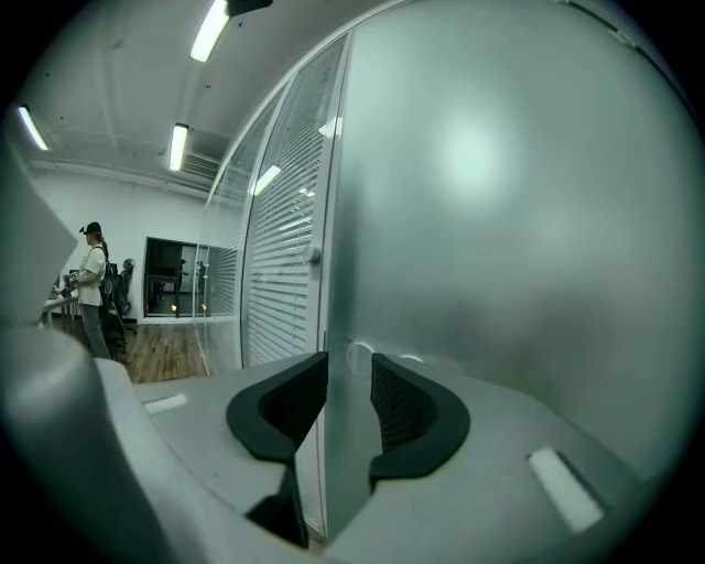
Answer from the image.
farther of point [501, 347] and point [328, 340]:
point [328, 340]
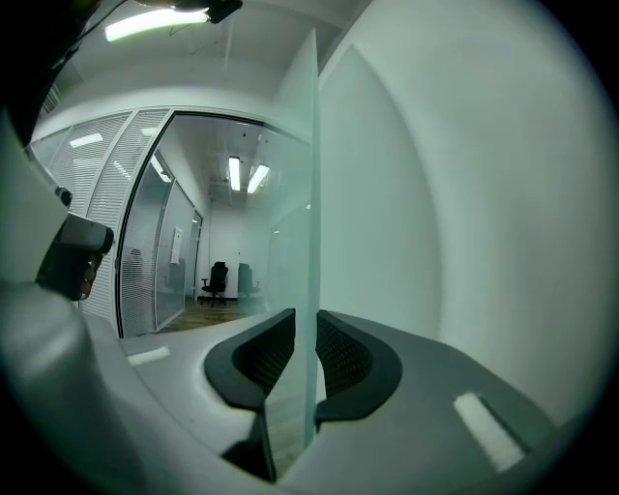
farther of point [219, 129] and point [197, 212]:
point [197, 212]
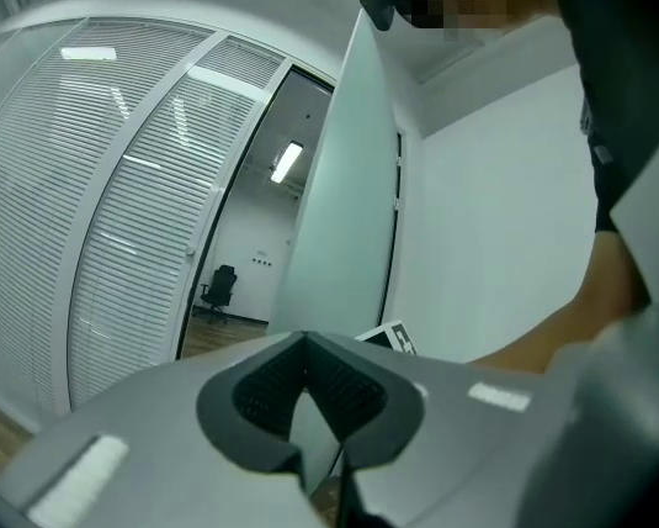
farther of point [302, 127] and point [227, 242]:
point [227, 242]
